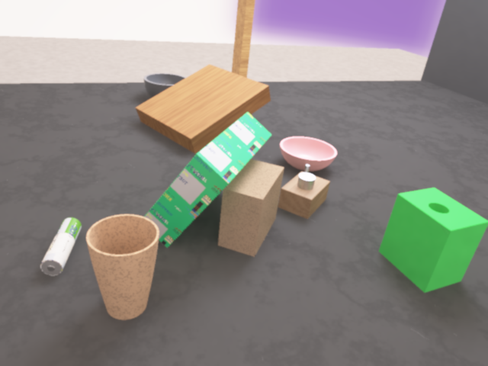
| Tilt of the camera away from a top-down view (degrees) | 61 |
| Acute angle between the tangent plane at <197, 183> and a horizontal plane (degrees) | 90 |
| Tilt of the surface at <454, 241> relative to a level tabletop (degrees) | 90 |
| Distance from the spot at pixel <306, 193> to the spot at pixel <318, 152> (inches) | 6 |
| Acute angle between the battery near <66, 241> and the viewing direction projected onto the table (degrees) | 9 |
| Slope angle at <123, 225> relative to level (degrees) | 85 |
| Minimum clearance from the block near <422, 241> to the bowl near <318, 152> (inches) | 6 |
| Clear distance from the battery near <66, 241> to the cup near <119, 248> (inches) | 2 |
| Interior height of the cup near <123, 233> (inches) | 3 |
